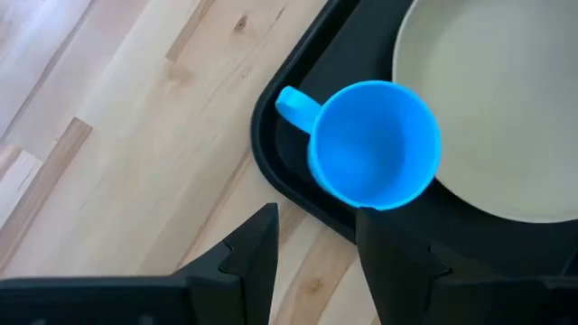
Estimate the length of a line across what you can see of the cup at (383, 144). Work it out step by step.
Real span ≈ 9.0 cm
Endpoints: (307, 150), (440, 140)
Span in the image = √((440 − 307)² + (150 − 140)²) = 133 px
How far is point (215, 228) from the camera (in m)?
0.292
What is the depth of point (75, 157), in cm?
28.9
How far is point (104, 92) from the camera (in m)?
0.292
